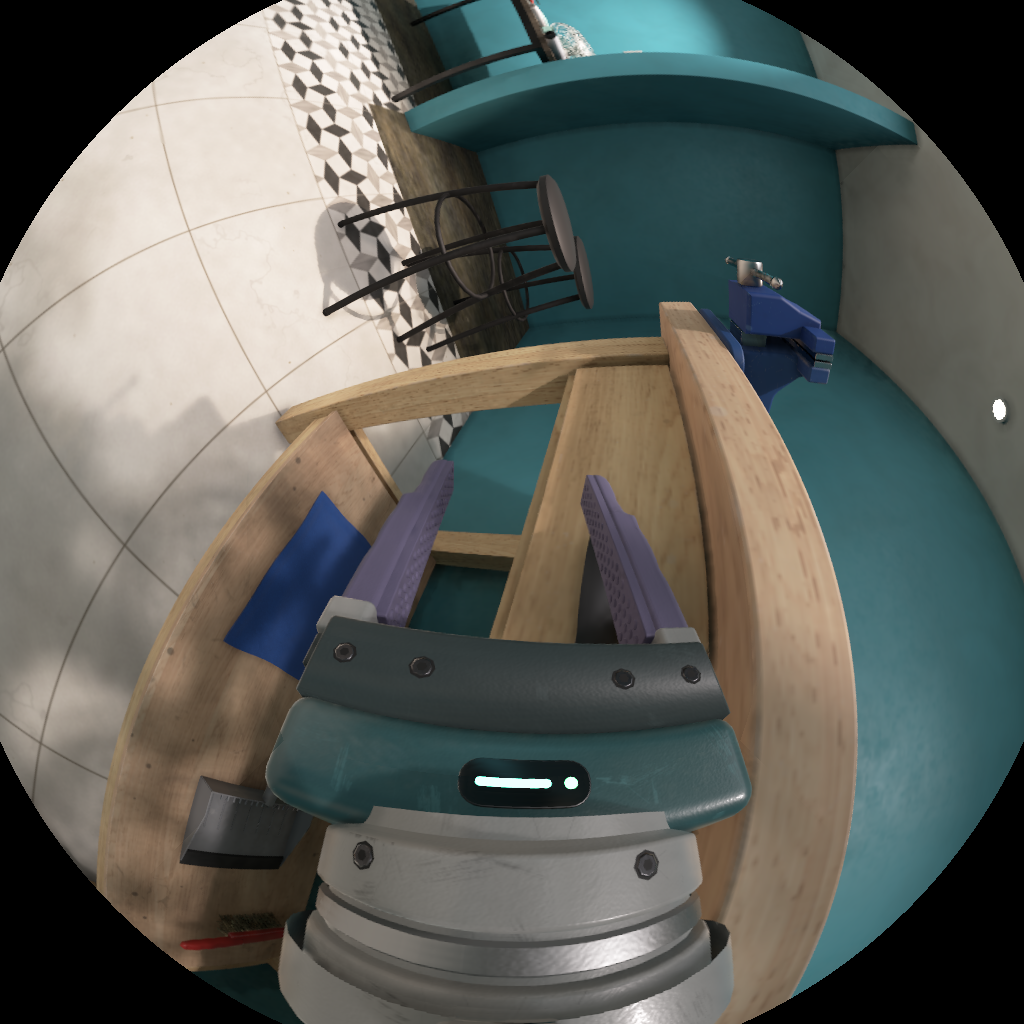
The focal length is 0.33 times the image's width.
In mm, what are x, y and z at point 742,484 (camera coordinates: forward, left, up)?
(148, -120, 14)

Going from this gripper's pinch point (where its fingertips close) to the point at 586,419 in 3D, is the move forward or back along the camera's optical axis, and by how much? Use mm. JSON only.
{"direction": "forward", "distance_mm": 151}

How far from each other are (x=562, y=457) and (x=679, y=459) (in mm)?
100

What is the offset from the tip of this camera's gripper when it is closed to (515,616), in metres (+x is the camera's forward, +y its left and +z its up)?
(0.029, 0.001, -0.078)

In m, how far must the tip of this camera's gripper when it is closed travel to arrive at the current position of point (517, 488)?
0.976

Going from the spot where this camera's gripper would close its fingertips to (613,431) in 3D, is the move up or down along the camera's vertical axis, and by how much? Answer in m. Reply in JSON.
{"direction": "up", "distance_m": 0.059}

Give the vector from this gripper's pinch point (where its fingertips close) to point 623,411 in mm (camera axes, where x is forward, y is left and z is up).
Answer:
(146, -107, 85)

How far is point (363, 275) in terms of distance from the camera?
850mm

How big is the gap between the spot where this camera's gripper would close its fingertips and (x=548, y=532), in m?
0.077

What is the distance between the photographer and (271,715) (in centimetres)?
41.1

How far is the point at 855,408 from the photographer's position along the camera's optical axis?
950mm

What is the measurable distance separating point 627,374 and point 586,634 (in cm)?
32.2

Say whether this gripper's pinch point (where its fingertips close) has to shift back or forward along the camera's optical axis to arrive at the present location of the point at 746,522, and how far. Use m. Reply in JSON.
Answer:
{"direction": "back", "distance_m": 0.035}

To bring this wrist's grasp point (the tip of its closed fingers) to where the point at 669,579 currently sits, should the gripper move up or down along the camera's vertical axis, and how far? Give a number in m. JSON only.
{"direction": "down", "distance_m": 0.055}

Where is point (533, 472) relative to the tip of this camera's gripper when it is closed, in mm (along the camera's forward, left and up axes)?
(1010, -72, 124)

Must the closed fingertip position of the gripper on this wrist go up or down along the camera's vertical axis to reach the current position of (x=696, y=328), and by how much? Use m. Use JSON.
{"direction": "up", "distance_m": 0.189}

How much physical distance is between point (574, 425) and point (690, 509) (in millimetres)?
146

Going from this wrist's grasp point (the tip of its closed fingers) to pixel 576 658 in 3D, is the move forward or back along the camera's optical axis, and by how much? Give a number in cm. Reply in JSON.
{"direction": "back", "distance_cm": 10.8}

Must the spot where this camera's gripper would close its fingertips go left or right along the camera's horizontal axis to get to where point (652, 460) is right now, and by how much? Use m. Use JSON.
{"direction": "right", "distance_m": 0.111}

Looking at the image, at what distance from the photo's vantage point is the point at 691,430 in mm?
260
